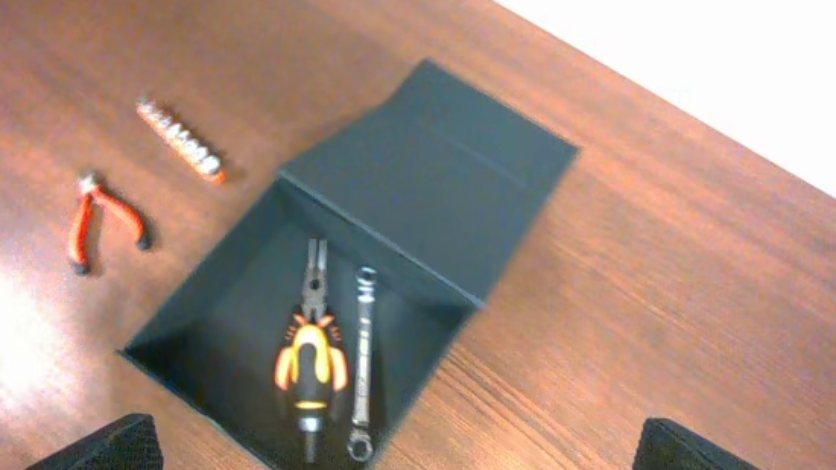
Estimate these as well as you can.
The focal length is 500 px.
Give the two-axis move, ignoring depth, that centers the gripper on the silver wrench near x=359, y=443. Move the gripper 3.3 centimeters left and 23.7 centimeters down.
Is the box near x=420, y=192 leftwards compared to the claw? No.
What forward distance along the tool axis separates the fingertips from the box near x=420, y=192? Looks like 36.4 centimeters.
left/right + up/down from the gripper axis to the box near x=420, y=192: The alignment correction needed for the box near x=420, y=192 in the tool frame is 1.8 centimeters right and 5.9 centimeters down.
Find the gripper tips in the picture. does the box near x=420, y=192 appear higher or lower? In the picture, the box near x=420, y=192 appears higher than the gripper tips.
